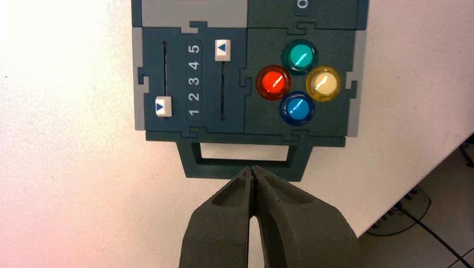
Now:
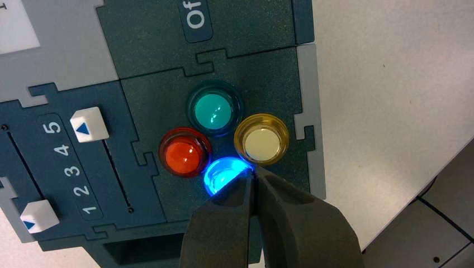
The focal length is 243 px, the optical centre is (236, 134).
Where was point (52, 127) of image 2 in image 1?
[193, 48]
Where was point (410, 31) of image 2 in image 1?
[419, 57]
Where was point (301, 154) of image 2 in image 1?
[346, 99]
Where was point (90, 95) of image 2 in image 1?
[226, 33]
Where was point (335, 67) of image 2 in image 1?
[365, 71]
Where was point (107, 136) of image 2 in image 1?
[229, 59]
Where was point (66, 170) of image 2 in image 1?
[190, 79]
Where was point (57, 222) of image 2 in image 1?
[170, 115]
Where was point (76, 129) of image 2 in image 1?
[218, 46]
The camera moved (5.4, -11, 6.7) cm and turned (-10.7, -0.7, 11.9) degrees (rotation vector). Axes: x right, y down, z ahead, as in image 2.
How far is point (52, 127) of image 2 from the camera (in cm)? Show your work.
Same point in image 1: (193, 48)
Lens distortion: small
Without the rotation = (193, 48) rotated by (10.7, 0.7, -11.9) degrees = (169, 5)
Parallax in y = 5 - 127 = -122 px
Pixels from centre = 5 - 134 = -129 px
Depth = (focal length * move down - pixels from centre * move ahead) / parallax = (243 * (-11) - (-129) * 6.7) / (-122) = (-2673 - (-864.3)) / (-122) = -1808.7 / (-122) = 14.8 cm
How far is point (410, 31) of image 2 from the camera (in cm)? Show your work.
Same point in image 1: (419, 57)
Lens distortion: small
Without the rotation = (419, 57) rotated by (10.7, 0.7, -11.9) degrees = (415, -40)
Parallax in y = -40 - 31 = -71 px
Pixels from centre = -40 - 134 = -174 px
Depth = (focal length * move down - pixels from centre * move ahead) / parallax = (243 * (-11) - (-174) * 6.7) / (-71) = (-2673 - (-1165.8)) / (-71) = -1507.2 / (-71) = 21.2 cm
